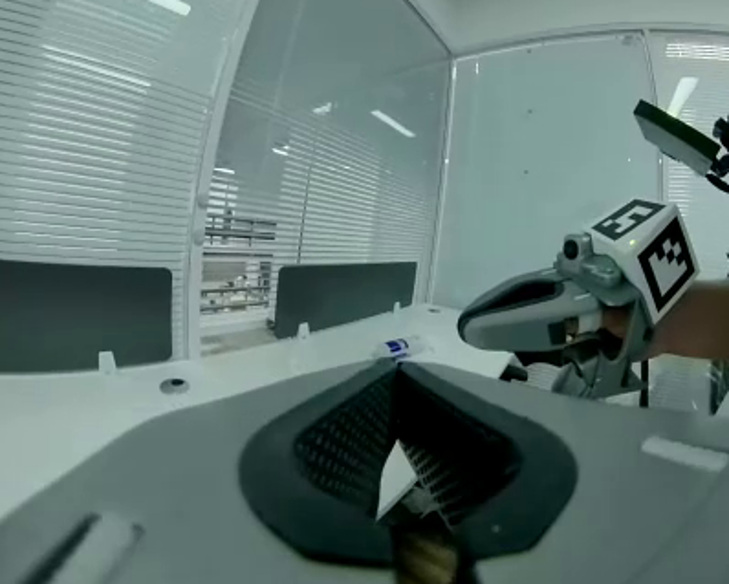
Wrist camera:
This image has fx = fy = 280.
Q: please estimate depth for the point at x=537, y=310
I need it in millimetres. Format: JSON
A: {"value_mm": 211}
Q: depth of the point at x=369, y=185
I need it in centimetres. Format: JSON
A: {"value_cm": 104}
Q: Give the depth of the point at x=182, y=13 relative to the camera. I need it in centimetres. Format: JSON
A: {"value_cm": 40}
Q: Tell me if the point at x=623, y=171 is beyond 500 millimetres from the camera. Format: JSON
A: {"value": true}
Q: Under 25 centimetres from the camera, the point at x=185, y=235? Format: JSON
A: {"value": false}
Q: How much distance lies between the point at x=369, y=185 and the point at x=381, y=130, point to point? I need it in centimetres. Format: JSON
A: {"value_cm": 25}
